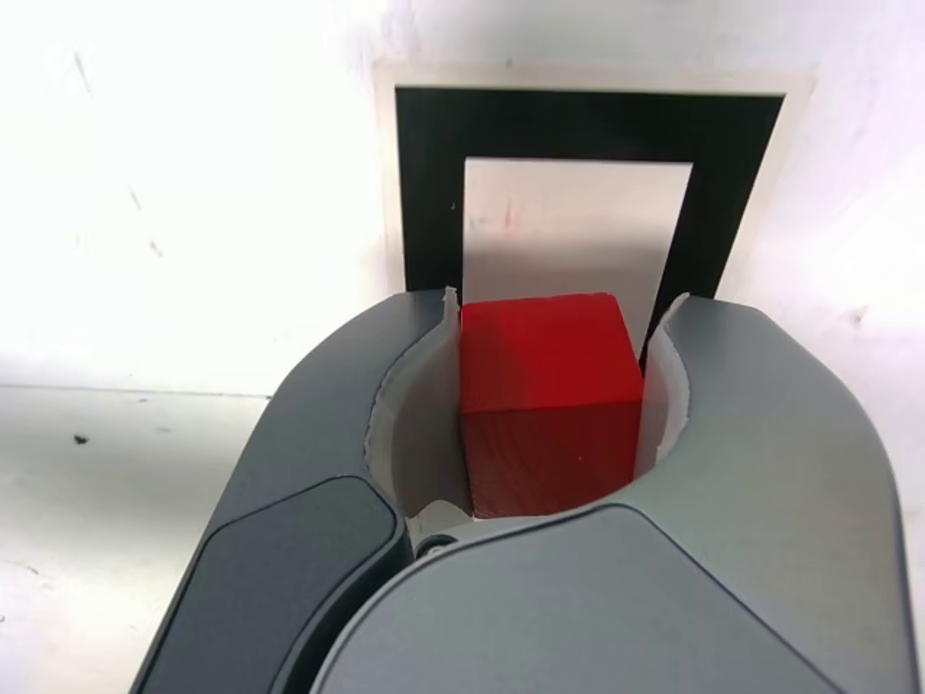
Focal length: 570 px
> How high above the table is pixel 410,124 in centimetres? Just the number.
0.0
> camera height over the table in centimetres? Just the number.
15.0
